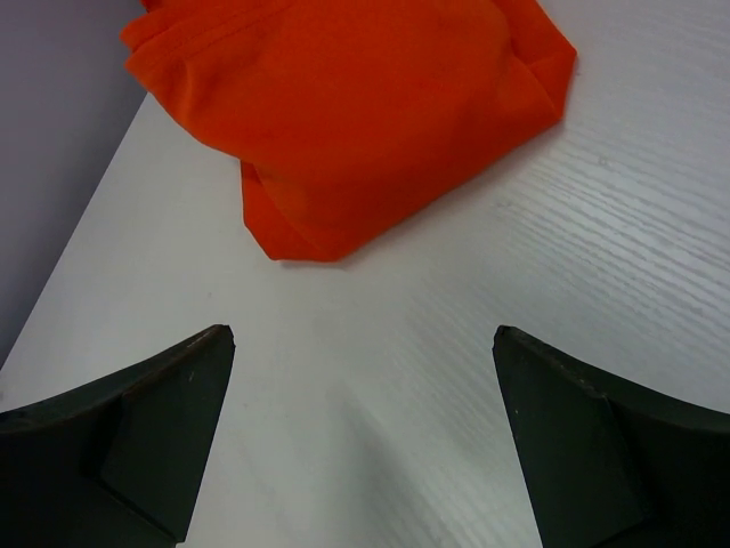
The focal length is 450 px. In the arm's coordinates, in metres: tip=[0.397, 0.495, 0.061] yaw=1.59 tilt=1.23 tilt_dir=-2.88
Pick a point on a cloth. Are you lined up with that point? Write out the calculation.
Cloth: pixel (358, 109)
Spot straight below the gripper: (428, 351)
Error right in the image ≈ -0.008 m
Error up in the image ≈ 0.098 m
Image right, in the arm's axes = (cos(yaw), sin(yaw)) = (cos(1.59), sin(1.59)) = (-0.019, 1.000)
Image up, in the arm's axes = (-sin(yaw), cos(yaw)) = (-1.000, -0.019)
Move = error right · image right + error up · image up = -0.008 · (-0.019, 1.000) + 0.098 · (-1.000, -0.019) = (-0.098, -0.010) m
Goal = tip + move = (0.397, 0.495) + (-0.098, -0.010) = (0.299, 0.485) m
Length of the move = √((-0.098)² + (-0.010)²) = 0.099 m
Lined up (within 0.02 m)? 0.099 ≥ 0.02, so no
